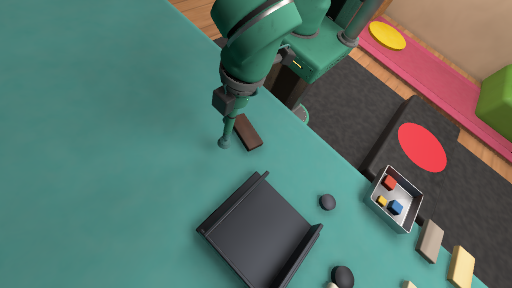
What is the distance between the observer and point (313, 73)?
703mm

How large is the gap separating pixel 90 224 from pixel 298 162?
495 mm

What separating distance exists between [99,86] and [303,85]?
0.89 m

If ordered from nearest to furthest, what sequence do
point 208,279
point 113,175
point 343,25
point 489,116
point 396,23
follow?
point 208,279 < point 113,175 < point 343,25 < point 489,116 < point 396,23

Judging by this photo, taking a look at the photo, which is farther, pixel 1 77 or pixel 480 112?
pixel 480 112

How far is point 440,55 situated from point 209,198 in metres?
3.88

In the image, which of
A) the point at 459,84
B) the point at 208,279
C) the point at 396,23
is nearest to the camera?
the point at 208,279

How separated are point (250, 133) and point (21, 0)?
78.0 centimetres

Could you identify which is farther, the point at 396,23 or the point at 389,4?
the point at 396,23

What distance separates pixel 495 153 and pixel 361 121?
1608mm

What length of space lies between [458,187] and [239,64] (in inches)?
93.57

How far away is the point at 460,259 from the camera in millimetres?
568

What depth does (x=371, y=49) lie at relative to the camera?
96.32 inches

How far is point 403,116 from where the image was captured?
1.79 metres

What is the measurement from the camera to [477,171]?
1962mm

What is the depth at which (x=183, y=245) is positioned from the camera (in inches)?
17.15

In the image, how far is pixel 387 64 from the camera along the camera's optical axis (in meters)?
2.38

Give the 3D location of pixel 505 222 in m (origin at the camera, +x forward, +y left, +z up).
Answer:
(1.749, -2.072, -0.652)

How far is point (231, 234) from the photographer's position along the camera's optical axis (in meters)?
0.46

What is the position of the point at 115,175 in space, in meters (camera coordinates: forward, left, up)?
(0.464, 0.310, -0.069)

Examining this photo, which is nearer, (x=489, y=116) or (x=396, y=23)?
(x=489, y=116)

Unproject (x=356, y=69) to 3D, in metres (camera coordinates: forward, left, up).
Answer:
(2.233, -1.066, 0.790)

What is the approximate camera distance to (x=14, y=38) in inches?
21.89
